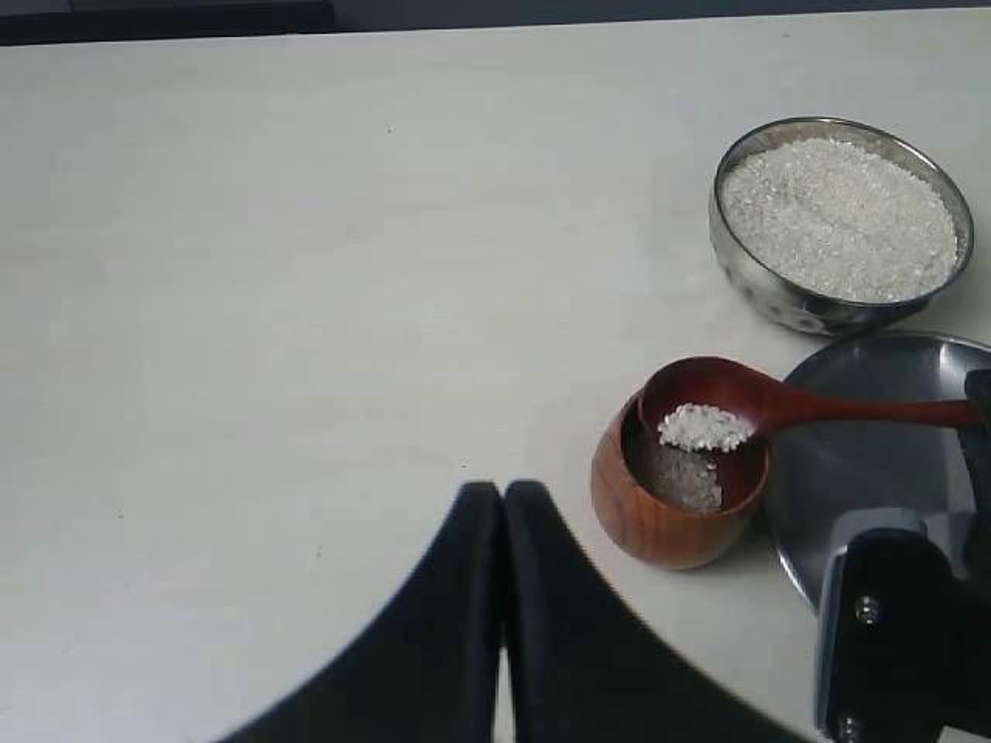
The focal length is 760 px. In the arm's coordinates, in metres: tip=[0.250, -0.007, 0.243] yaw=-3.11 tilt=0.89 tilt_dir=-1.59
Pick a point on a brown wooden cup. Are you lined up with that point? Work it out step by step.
Brown wooden cup: at (666, 528)
Going straight down, the gripper lands at: (458, 700)
Offset right in the picture ~ 0.084 m
Offset up in the picture ~ 0.060 m
Picture right, in the arm's axes = (cos(yaw), sin(yaw)) = (cos(-3.11), sin(-3.11)) = (-1.000, -0.032)
Picture up, in the arm's axes = (-sin(yaw), cos(yaw)) = (0.032, -1.000)
Move = offset right * picture right + offset up * picture up = 0.084 * (-1.000, -0.032) + 0.060 * (0.032, -1.000) = (-0.082, -0.063) m
Goal = tip + move = (0.250, -0.007) + (-0.082, -0.063) = (0.168, -0.070) m
Length of the move = sqrt((-0.082)**2 + (-0.063)**2) = 0.103 m
Lined up (within 0.02 m)? 0.103 >= 0.02, so no
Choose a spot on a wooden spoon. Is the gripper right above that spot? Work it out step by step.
Wooden spoon: at (805, 409)
Going straight down, the gripper lands at: (458, 700)
Offset right in the picture ~ 0.140 m
Offset up in the picture ~ 0.105 m
Picture right, in the arm's axes = (cos(yaw), sin(yaw)) = (cos(-3.11), sin(-3.11)) = (-1.000, -0.032)
Picture up, in the arm's axes = (-sin(yaw), cos(yaw)) = (0.032, -1.000)
Move = offset right * picture right + offset up * picture up = 0.140 * (-1.000, -0.032) + 0.105 * (0.032, -1.000) = (-0.137, -0.109) m
Goal = tip + move = (0.250, -0.007) + (-0.137, -0.109) = (0.113, -0.116) m
Length of the move = sqrt((-0.137)**2 + (-0.109)**2) = 0.175 m
Lined up (within 0.02 m)? 0.175 >= 0.02, so no
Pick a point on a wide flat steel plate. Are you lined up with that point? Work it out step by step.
Wide flat steel plate: at (883, 482)
Going straight down, the gripper lands at: (458, 700)
Offset right in the picture ~ 0.216 m
Offset up in the picture ~ 0.104 m
Picture right, in the arm's axes = (cos(yaw), sin(yaw)) = (cos(-3.11), sin(-3.11)) = (-1.000, -0.032)
Picture up, in the arm's axes = (-sin(yaw), cos(yaw)) = (0.032, -1.000)
Move = offset right * picture right + offset up * picture up = 0.216 * (-1.000, -0.032) + 0.104 * (0.032, -1.000) = (-0.213, -0.111) m
Goal = tip + move = (0.250, -0.007) + (-0.213, -0.111) = (0.037, -0.118) m
Length of the move = sqrt((-0.213)**2 + (-0.111)**2) = 0.240 m
Lined up (within 0.02 m)? 0.240 >= 0.02, so no
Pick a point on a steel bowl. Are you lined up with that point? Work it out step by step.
Steel bowl: at (774, 299)
Going straight down, the gripper lands at: (458, 700)
Offset right in the picture ~ 0.162 m
Offset up in the picture ~ 0.192 m
Picture right, in the arm's axes = (cos(yaw), sin(yaw)) = (cos(-3.11), sin(-3.11)) = (-1.000, -0.032)
Picture up, in the arm's axes = (-sin(yaw), cos(yaw)) = (0.032, -1.000)
Move = offset right * picture right + offset up * picture up = 0.162 * (-1.000, -0.032) + 0.192 * (0.032, -1.000) = (-0.156, -0.197) m
Goal = tip + move = (0.250, -0.007) + (-0.156, -0.197) = (0.094, -0.204) m
Length of the move = sqrt((-0.156)**2 + (-0.197)**2) = 0.251 m
Lined up (within 0.02 m)? 0.251 >= 0.02, so no
